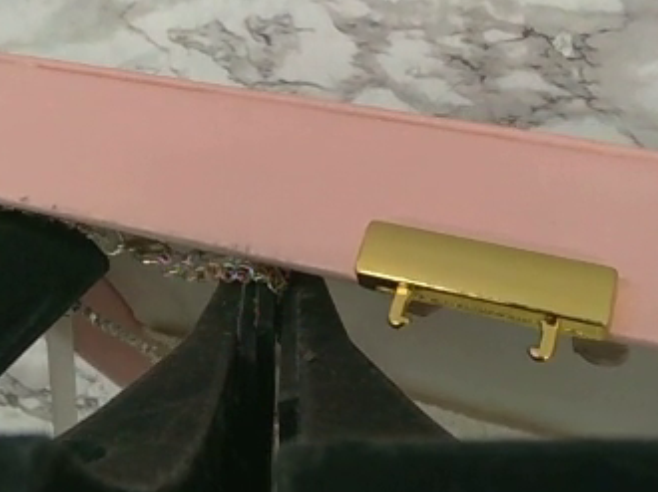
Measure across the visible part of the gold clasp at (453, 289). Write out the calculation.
True size ≈ 3.5 cm
Edges: (356, 270), (610, 321)
Apparent size = sqrt((610 - 356)^2 + (321 - 270)^2) = 259 px
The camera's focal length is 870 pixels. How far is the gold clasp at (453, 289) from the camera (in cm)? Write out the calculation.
Distance = focal length * true size / apparent size = 870 * 3.5 / 259 = 11.8 cm
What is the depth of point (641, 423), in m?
0.168
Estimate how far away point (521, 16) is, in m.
0.388
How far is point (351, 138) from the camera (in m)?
0.136
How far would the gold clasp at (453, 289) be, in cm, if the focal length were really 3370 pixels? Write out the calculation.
Distance = focal length * true size / apparent size = 3370 * 3.5 / 259 = 45.5 cm
